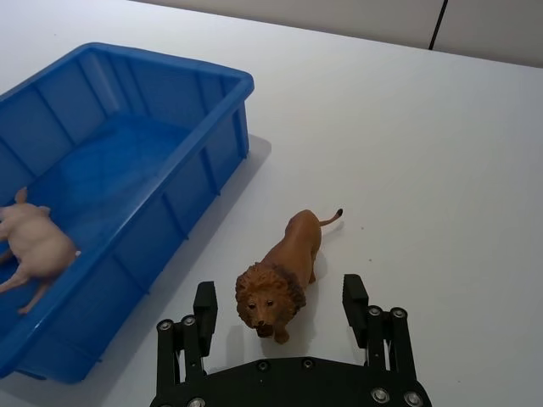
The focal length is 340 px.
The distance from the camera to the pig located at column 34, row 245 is 214 millimeters.
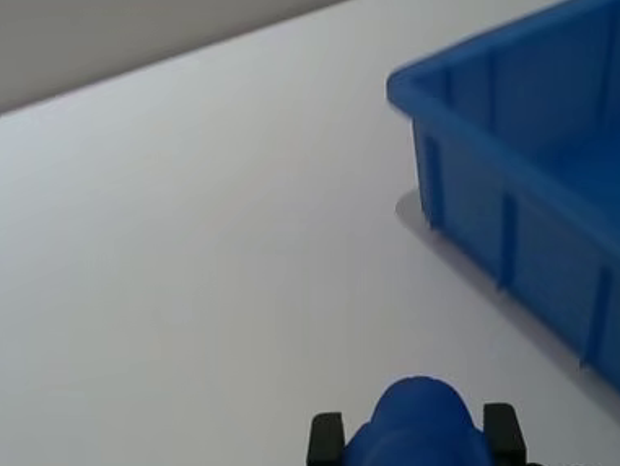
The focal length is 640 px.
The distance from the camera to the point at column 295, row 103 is 384 millimeters.
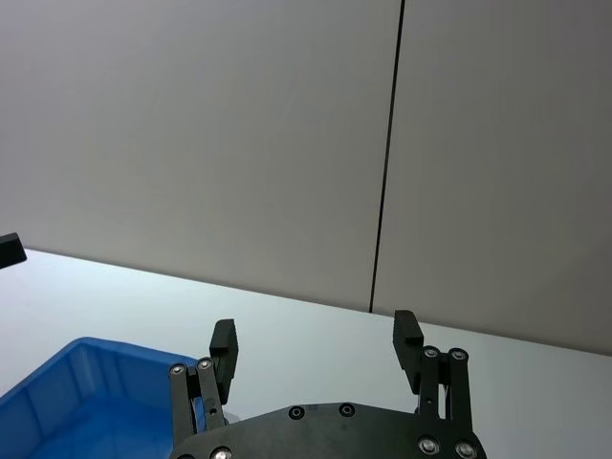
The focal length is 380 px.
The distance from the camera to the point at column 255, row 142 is 530 millimeters.
